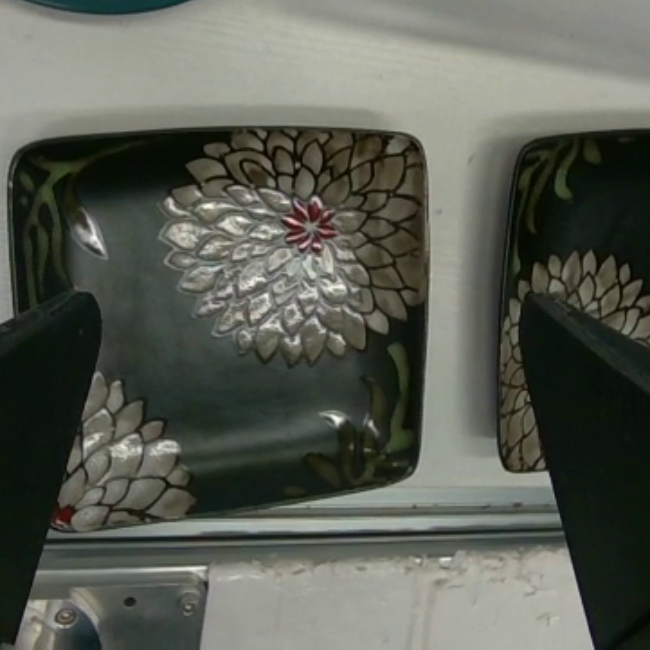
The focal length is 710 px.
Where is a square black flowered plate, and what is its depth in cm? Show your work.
Pixel: (251, 261)
Edge pixels: (212, 130), (239, 509)
Size in pixels = sqrt((239 - 212)**2 + (509 - 130)**2) = 380 px
Physical size ~ 19.0 cm
Depth = focal length * physical size / size in pixels = 710 * 19.0 / 380 = 35.5 cm
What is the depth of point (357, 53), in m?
0.34
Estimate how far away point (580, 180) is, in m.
0.37
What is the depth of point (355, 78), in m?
0.35
